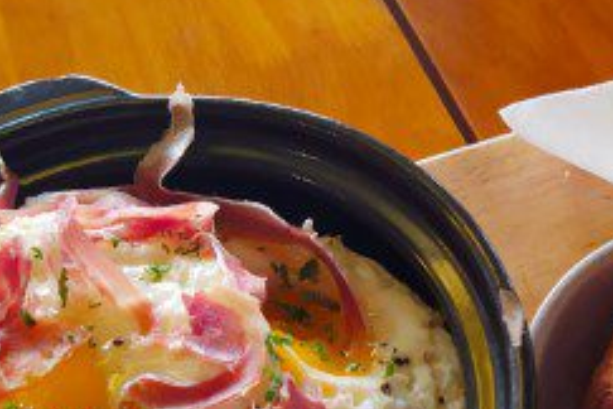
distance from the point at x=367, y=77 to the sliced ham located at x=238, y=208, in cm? Somewhere around 14.2 cm.
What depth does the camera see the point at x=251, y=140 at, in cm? 42.9 cm, roughly.
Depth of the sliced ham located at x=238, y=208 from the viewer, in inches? The camera is 16.7 in from the sliced ham located at x=238, y=208.
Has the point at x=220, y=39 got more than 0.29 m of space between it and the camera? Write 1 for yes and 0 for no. 1
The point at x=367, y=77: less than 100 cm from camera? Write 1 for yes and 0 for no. 1
